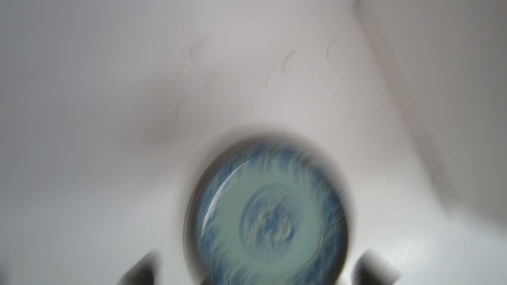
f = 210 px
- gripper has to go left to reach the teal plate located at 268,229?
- no
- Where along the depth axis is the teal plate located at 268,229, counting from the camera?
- I'd say 20.7 centimetres.
